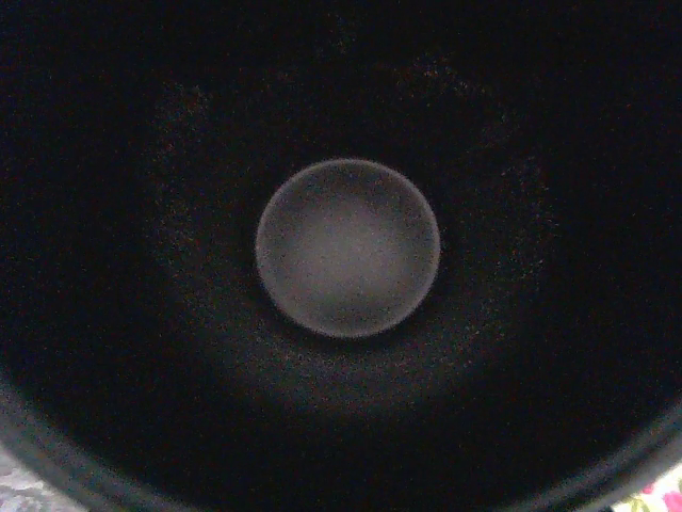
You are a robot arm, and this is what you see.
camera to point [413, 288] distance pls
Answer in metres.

roughly 0.121m

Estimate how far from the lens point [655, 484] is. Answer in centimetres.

roughly 14.5cm

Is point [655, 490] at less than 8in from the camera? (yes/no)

yes

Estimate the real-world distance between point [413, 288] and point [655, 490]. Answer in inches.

roughly 4.7in

